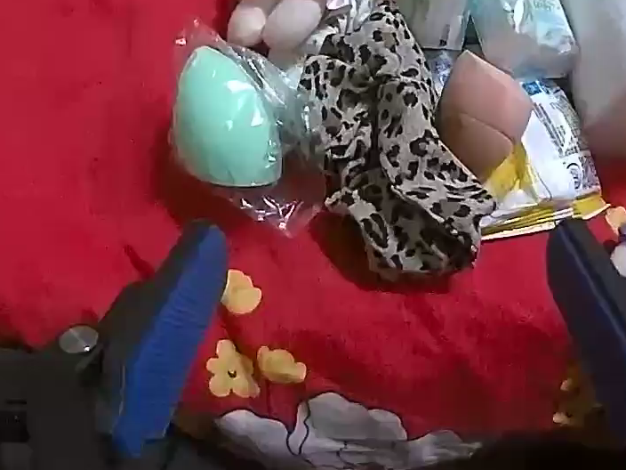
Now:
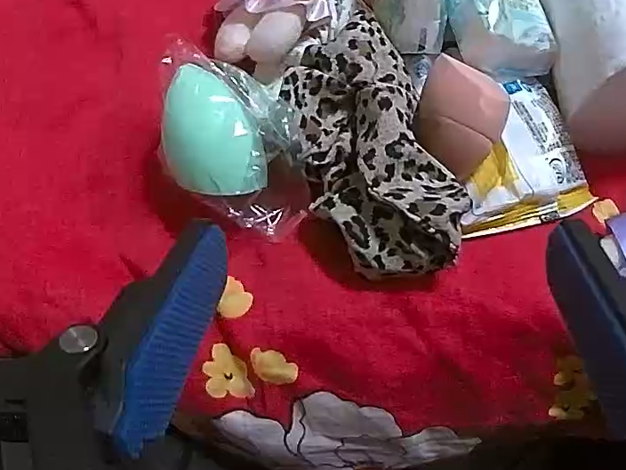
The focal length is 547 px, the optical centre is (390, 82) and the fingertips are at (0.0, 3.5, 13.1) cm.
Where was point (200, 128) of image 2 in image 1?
[216, 114]
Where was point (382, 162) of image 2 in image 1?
[406, 159]
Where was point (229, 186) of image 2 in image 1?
[244, 177]
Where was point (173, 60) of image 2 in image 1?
[189, 42]
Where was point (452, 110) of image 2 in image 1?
[475, 109]
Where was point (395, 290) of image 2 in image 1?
[411, 291]
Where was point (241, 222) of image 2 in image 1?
[253, 215]
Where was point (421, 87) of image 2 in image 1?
[442, 84]
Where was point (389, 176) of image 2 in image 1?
[412, 174]
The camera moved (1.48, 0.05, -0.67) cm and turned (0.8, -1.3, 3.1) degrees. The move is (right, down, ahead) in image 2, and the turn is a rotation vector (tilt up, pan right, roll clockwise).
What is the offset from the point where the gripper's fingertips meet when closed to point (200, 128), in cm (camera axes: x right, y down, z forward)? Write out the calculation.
Same point in image 1: (216, 114)
Lens distortion: too large to triangulate
Depth ~ 20.0 cm
Right of the camera ~ -7.3 cm
Down from the camera ~ 1.7 cm
From the fingertips = (right, down, depth) - fingertips = (-7.3, 1.7, 20.0) - (0.0, 3.5, 13.1) = (-7.3, -1.8, 6.9) cm
Between the fingers? no
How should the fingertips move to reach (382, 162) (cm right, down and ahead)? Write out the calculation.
Same point in image 1: (406, 159)
Lens distortion: small
With the camera's turn undone = (406, 159) rotated by (-0.8, 1.3, -3.1) degrees = (423, 166)
Parallax in x = 423 - 382 = 41 px
Pixels from centre = 423 - 390 = 33 px
Depth = (focal length * move right - pixels from centre * move ahead) / parallax = (547 * 1.48 - 33 * (-0.67)) / 41 = (809.56 - (-22.11)) / 41 = 831.67 / 41 = 20.3 cm
Right of the camera = (x - centre x) * depth / focal length = (382 - 390) * 20.3 / 547 = -0.3 cm
Down from the camera = (y - centre y) * depth / focal length = (162 - 82) * 20.3 / 547 = 3.0 cm
From the fingertips = (right, down, depth) - fingertips = (-0.3, 3.0, 20.3) - (0.0, 3.5, 13.1) = (-0.3, -0.5, 7.2) cm
Between the fingers? no
